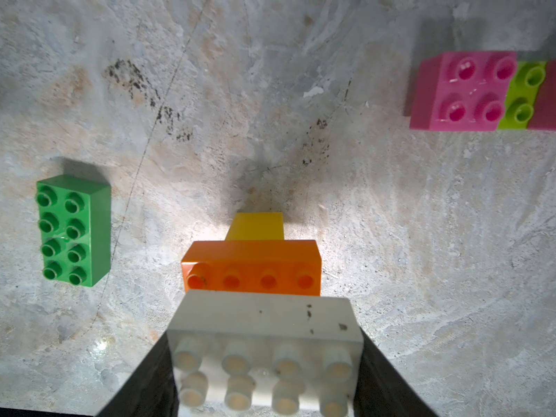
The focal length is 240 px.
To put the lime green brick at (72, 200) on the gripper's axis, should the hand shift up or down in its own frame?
Up.
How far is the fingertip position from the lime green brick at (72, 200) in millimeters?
131 mm.
